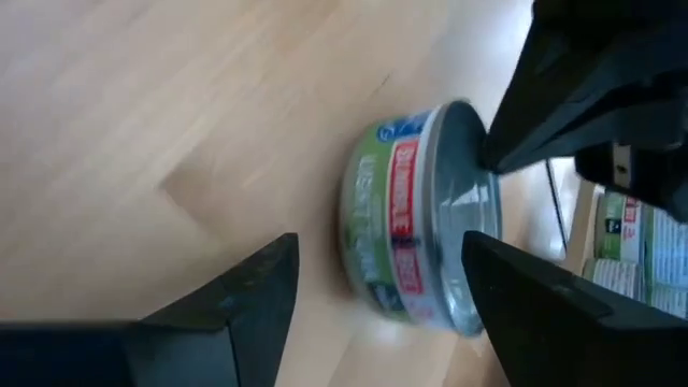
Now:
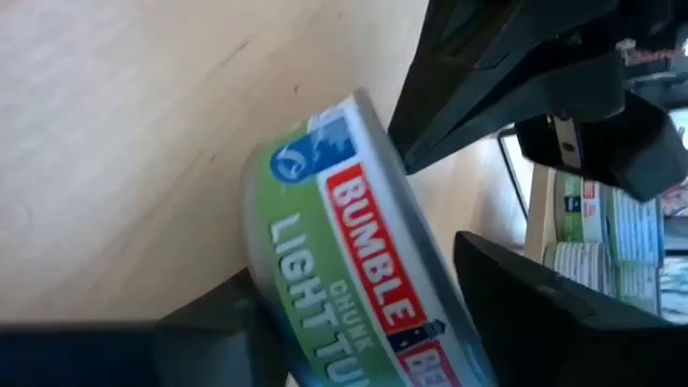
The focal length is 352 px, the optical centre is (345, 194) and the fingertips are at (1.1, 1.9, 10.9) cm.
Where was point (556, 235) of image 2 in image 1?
[594, 253]
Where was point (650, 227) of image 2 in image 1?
[686, 253]
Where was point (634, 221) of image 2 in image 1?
[672, 247]
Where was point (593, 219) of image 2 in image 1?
[632, 242]
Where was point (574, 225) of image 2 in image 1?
[613, 245]
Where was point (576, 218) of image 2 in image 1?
[615, 239]
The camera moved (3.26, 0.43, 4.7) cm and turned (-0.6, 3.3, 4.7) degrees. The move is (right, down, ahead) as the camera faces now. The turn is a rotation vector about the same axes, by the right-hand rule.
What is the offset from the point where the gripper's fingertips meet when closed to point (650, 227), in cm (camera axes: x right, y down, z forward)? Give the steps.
In image 1: (686, 253)
Lens distortion: small
Corrected for the turn = (686, 253) rotated by (0.6, -3.3, -4.7) degrees = (652, 220)
Parallax in y = 220 - 227 = -7 px, too small to triangulate
Depth ~ 25.1 cm
Right of the camera ~ 22.1 cm
Down from the camera ~ 2.4 cm
Offset = (right, down, depth) - fingertips = (22.1, 2.4, 25.1) - (1.1, 1.9, 10.9) = (21.0, 0.5, 14.2) cm
Would the fingertips close on that exact spot? no
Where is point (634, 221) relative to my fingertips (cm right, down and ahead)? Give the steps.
In image 1: (672, 247)
Lens distortion: small
Corrected for the turn = (672, 247) rotated by (0.6, -3.3, -4.7) degrees = (639, 216)
Parallax in x = 639 - 634 = 5 px, too small to triangulate
Depth ~ 25.5 cm
Right of the camera ~ 21.2 cm
Down from the camera ~ 2.0 cm
Offset = (right, down, depth) - fingertips = (21.2, 2.0, 25.5) - (1.1, 1.9, 10.9) = (20.1, 0.1, 14.6) cm
Would the fingertips close on that exact spot? no
